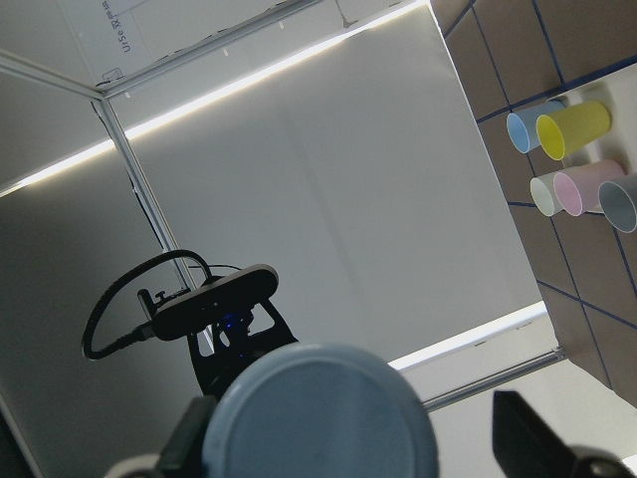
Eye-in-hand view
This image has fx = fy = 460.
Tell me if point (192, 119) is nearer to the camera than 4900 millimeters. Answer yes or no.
Yes
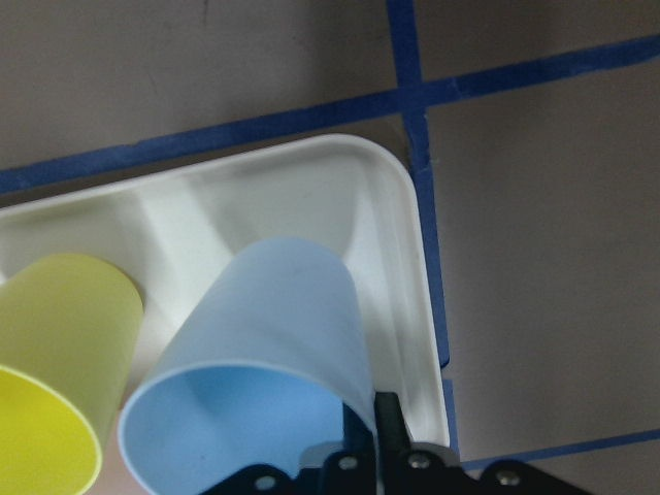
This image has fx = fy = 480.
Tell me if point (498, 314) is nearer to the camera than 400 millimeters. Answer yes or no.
Yes
